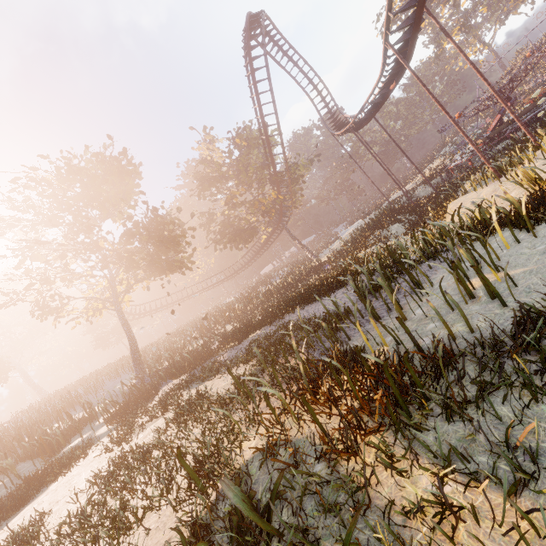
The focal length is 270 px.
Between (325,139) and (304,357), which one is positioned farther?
(325,139)

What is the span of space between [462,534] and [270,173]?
30.8 m

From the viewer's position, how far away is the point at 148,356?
88.5 ft

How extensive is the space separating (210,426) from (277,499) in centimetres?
339

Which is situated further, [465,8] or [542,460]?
[465,8]

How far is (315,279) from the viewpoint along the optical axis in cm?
2297

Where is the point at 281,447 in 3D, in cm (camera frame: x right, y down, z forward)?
(13, 249, 389)

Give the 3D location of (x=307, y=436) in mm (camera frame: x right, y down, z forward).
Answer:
(485, 2296, 3836)

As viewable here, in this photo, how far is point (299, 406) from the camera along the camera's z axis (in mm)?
5027

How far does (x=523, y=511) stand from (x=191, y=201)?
70.1 meters

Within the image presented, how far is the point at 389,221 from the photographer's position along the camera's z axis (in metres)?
22.4

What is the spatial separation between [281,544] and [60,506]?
7828mm

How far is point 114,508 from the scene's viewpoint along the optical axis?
5129mm

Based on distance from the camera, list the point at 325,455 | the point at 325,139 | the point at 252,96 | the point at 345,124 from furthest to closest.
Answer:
the point at 325,139
the point at 345,124
the point at 252,96
the point at 325,455

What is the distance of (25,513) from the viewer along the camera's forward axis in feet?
25.7

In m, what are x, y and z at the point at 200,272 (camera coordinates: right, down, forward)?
(-18.48, -0.11, 70.00)

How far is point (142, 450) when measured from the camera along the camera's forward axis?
735 cm

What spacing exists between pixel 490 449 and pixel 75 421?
1824 centimetres

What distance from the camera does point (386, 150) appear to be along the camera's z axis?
209 feet

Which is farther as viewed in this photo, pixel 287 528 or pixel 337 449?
pixel 337 449

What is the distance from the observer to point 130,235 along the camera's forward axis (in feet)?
51.6

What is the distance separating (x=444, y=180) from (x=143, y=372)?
3010cm

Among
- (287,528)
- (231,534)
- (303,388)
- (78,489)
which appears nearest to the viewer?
(287,528)
